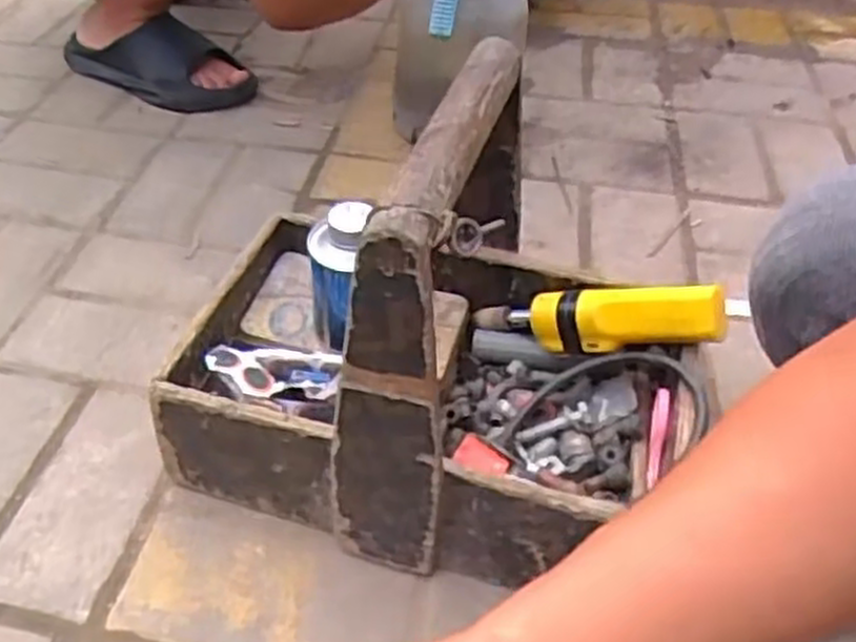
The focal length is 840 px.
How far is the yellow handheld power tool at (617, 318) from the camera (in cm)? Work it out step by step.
Edges: (474, 321), (729, 315)
Physical size across the line of sight: about 19.1 cm
Size in the image = sqrt((729 - 474)^2 + (321 - 315)^2) = 255 px
Distance from the camera = focal length * physical size / size in the image = 840 * 19.1 / 255 = 62.9 cm
